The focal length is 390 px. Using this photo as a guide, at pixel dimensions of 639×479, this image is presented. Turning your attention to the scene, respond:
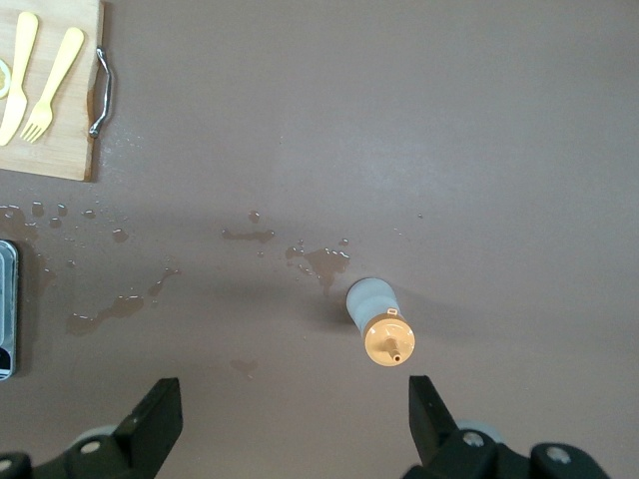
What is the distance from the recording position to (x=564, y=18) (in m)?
0.515

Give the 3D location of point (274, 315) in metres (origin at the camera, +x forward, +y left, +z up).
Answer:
(0.564, 0.070, -0.109)

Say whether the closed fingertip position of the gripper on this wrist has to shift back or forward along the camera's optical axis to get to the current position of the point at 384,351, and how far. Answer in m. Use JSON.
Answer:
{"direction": "forward", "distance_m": 0.237}

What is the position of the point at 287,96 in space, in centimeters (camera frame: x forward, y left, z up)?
(52.5, 4.7, 19.7)

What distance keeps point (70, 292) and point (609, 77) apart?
81.8cm

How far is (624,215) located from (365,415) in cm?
47.8

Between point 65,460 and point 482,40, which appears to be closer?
point 65,460

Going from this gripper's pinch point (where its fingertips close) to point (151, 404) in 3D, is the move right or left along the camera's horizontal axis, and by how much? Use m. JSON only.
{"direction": "left", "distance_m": 0.046}

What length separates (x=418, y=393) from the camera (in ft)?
0.451

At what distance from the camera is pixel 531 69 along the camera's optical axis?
1.717 ft

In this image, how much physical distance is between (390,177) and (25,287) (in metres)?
0.549

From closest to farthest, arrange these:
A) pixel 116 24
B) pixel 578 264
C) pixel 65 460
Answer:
pixel 65 460 < pixel 116 24 < pixel 578 264

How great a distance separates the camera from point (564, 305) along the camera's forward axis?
0.566 meters

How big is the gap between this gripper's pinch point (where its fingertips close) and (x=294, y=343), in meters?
0.417

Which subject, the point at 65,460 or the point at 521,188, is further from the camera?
the point at 521,188

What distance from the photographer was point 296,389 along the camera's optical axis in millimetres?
579

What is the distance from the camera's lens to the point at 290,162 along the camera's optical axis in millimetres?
536

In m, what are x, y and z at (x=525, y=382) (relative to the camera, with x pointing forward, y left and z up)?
(0.580, -0.309, -0.215)

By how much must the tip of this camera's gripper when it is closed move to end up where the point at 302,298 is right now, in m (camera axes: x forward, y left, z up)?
(0.397, 0.018, -0.024)

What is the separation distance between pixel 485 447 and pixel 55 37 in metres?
0.635

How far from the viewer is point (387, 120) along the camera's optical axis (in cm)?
53.0

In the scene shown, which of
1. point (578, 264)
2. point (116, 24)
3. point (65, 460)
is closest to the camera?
point (65, 460)

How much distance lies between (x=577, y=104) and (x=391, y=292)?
0.367 metres

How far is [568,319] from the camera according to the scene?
1.864 ft

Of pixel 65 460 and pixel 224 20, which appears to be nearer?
pixel 65 460

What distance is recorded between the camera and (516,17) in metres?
0.515

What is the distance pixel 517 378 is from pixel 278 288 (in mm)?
386
